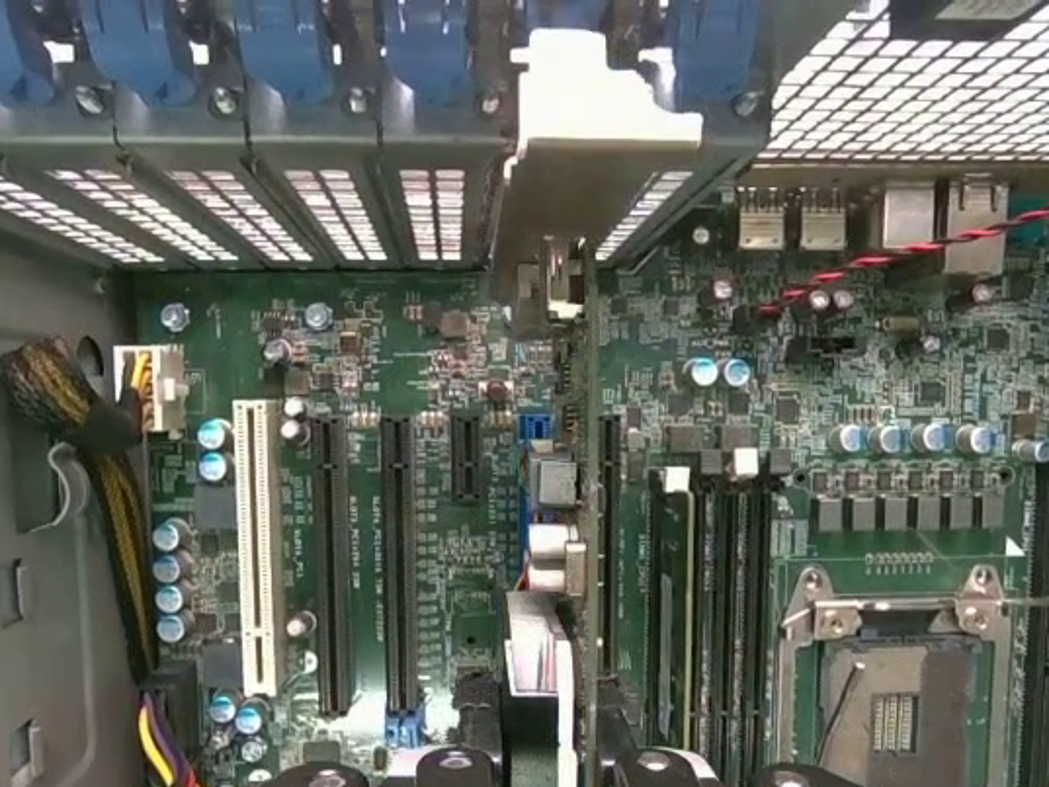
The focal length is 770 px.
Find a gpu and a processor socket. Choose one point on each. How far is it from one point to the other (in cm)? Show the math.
Gpu: pixel (536, 772), depth ≈ 12.4 cm
Processor socket: pixel (887, 715), depth ≈ 24.5 cm
Gap in the image plane ≈ 12.3 cm
Depth gap = 24.5 − 12.4 = 12.1 cm
Distance = √(gap in the image plane² + depth gap²) = √(12.3² + 12.1²) = 17.3 cm
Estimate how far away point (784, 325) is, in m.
0.23
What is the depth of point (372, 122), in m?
0.12
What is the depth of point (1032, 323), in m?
0.24
